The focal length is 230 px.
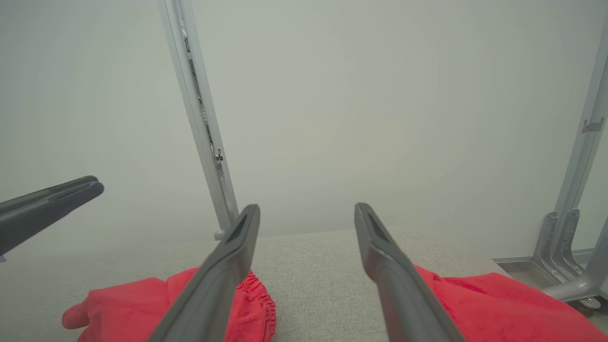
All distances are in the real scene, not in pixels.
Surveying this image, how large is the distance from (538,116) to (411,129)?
32.0 cm

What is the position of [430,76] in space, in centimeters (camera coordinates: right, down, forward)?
(31.3, -23.1, 57.0)

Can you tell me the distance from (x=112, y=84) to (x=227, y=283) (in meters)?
0.750

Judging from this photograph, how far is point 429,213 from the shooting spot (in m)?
0.701

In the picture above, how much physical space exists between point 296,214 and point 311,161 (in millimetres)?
178

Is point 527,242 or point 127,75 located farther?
point 527,242

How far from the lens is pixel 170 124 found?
2.081ft

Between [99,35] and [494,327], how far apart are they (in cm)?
89.9

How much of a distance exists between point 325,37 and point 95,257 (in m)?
0.690

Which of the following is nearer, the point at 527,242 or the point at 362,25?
the point at 362,25

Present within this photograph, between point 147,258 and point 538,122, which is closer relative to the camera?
point 147,258

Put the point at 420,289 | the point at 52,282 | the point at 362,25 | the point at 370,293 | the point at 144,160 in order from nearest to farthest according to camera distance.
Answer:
1. the point at 420,289
2. the point at 370,293
3. the point at 52,282
4. the point at 362,25
5. the point at 144,160

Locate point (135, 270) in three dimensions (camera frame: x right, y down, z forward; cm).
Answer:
(-28.2, 17.0, 38.7)

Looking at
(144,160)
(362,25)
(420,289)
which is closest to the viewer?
(420,289)

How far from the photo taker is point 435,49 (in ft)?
1.798

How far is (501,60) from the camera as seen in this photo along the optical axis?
540mm

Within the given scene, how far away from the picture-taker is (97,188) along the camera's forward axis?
21.8 centimetres

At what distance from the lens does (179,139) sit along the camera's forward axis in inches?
25.58

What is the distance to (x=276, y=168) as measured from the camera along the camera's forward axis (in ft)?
2.234

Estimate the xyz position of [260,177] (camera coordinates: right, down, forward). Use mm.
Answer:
(-127, 21, 694)

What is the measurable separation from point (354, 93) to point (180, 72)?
1.451 feet

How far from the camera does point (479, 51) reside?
0.539m

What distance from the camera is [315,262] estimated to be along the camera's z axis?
1.194 feet
